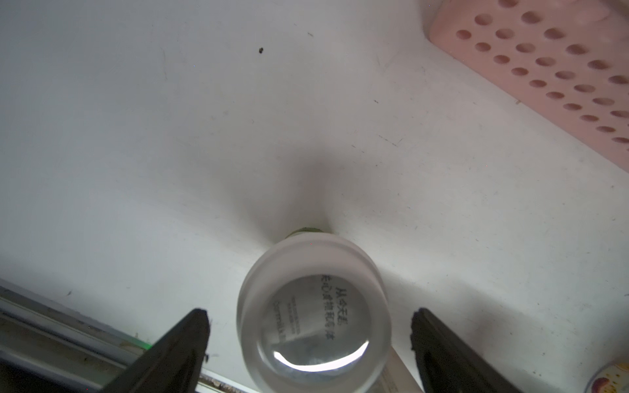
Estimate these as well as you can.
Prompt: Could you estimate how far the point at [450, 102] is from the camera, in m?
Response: 0.163 meters.

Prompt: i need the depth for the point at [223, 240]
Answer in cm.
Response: 16.3 centimeters.

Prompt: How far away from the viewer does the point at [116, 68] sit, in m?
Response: 0.147 meters.

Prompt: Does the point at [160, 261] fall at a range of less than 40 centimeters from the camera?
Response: Yep.

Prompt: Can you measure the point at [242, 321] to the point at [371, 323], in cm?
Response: 5.2 centimeters.

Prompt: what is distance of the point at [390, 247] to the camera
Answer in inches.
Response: 6.7 inches.

